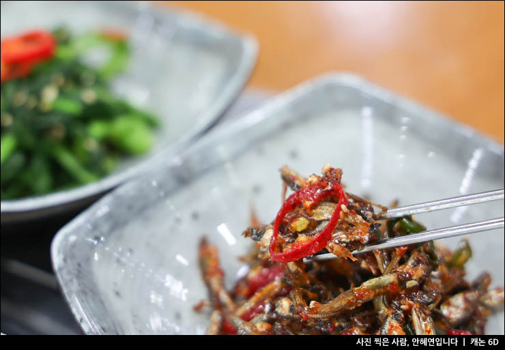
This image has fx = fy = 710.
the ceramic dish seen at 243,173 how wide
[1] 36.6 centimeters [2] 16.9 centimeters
[2]

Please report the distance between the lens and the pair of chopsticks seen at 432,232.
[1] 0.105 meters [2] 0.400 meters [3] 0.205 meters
[3]

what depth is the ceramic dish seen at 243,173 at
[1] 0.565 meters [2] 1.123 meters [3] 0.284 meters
[3]

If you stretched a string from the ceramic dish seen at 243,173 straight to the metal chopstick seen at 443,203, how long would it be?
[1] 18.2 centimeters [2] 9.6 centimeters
[2]

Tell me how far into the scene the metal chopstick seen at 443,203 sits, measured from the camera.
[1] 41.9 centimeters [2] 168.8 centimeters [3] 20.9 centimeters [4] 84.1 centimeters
[3]

